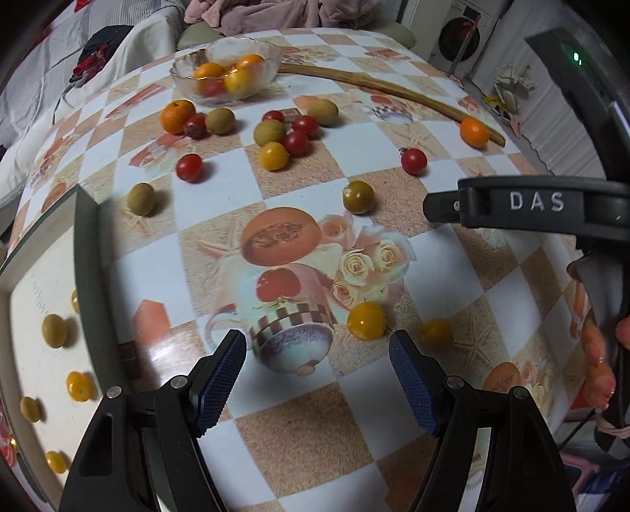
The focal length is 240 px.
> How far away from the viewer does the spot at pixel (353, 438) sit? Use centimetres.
Approximately 11.7 centimetres
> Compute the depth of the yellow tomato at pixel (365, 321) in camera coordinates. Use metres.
Approximately 0.126 metres
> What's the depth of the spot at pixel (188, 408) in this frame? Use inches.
Approximately 2.5 inches
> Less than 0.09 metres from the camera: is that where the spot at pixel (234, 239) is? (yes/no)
No
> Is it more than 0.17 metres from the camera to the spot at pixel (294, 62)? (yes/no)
Yes
